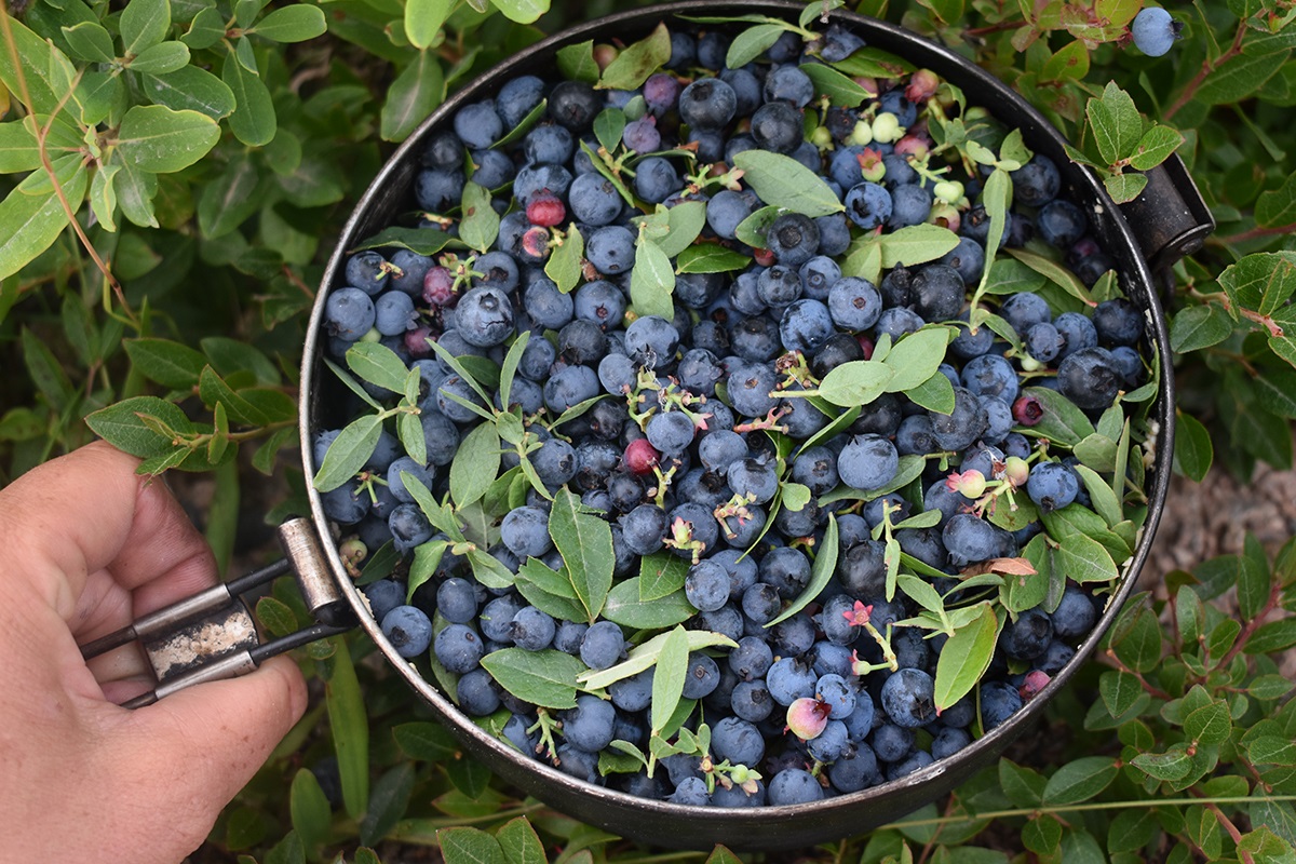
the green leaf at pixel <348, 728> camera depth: 30.2 centimeters
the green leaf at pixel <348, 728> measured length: 3.4 centimeters
